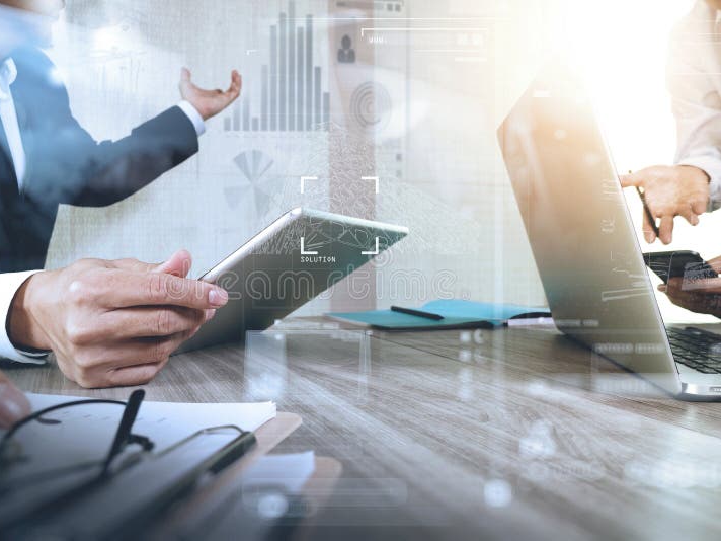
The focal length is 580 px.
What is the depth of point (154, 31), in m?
1.00
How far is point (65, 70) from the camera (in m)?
1.05
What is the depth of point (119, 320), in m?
0.55
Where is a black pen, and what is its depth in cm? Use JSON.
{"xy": [647, 211], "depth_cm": 79.1}
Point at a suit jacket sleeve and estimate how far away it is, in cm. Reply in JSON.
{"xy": [85, 155], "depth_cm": 110.8}
